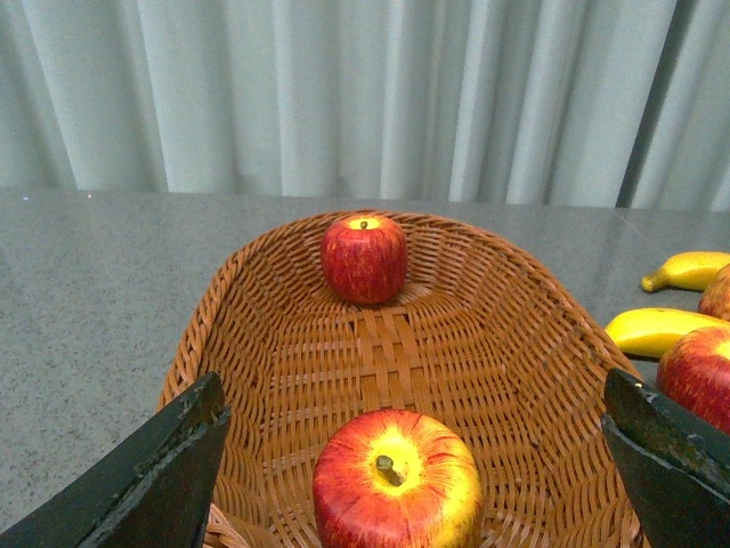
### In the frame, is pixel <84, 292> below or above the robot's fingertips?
In the frame, pixel <84, 292> is above the robot's fingertips.

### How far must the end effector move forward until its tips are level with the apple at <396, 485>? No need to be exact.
3 cm along the approach axis.

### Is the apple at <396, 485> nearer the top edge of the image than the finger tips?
No.

